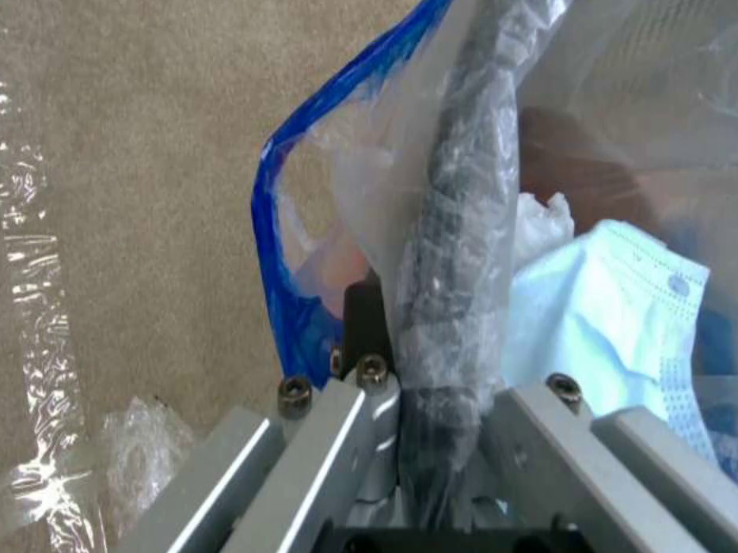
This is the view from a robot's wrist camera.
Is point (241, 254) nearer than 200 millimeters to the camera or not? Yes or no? no
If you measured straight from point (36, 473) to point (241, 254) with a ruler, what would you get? 249 millimeters
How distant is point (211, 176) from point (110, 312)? 153 millimeters
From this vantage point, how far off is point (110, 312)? 400 millimeters
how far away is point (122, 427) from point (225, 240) 175 millimeters
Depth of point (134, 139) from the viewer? 427 millimeters
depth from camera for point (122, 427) 360 millimeters
